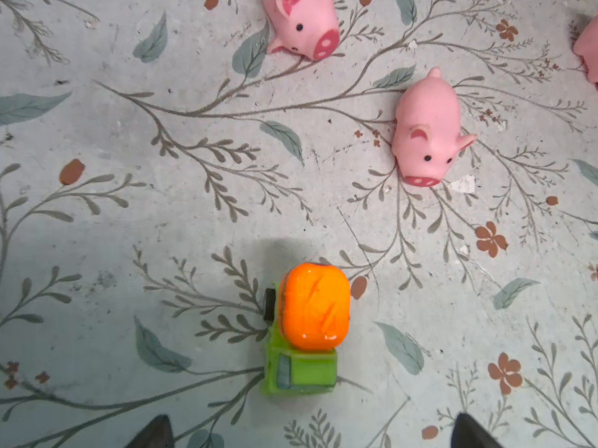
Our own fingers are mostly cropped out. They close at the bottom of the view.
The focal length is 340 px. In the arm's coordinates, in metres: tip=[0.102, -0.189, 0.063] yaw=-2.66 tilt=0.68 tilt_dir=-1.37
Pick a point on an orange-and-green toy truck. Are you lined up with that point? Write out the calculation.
Orange-and-green toy truck: at (306, 328)
Going straight down, the gripper lands at: (280, 391)
Gap right in the image ≈ 0.004 m
Gap up in the image ≈ 0.027 m
Image right, in the arm's axes = (cos(yaw), sin(yaw)) = (cos(-2.66), sin(-2.66)) = (-0.886, -0.463)
Image up, in the arm's axes = (-sin(yaw), cos(yaw)) = (0.463, -0.886)
Move = gap right × image right + gap up × image up = 0.004 × (-0.886, -0.463) + 0.027 × (0.463, -0.886) = (0.009, -0.026) m
Goal = tip + move = (0.102, -0.189) + (0.009, -0.026) = (0.111, -0.215) m
Distance to move = √(0.009² + (-0.026)²) = 0.028 m
Lined up (within 0.02 m)? 0.028 ≥ 0.02, so no
